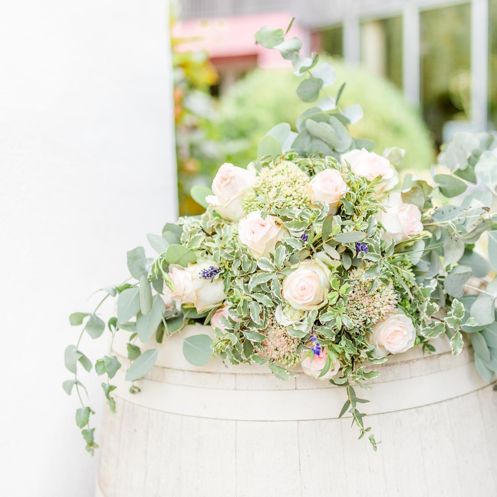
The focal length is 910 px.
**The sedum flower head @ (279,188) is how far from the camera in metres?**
1.17 metres

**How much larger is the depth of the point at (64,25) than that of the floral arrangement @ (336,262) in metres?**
0.28 metres

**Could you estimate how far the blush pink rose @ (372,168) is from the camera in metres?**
1.21 metres

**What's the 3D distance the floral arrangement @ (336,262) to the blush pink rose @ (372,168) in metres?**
0.16 metres

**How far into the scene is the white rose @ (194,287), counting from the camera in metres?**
1.15 metres

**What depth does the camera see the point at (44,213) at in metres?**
1.34 metres

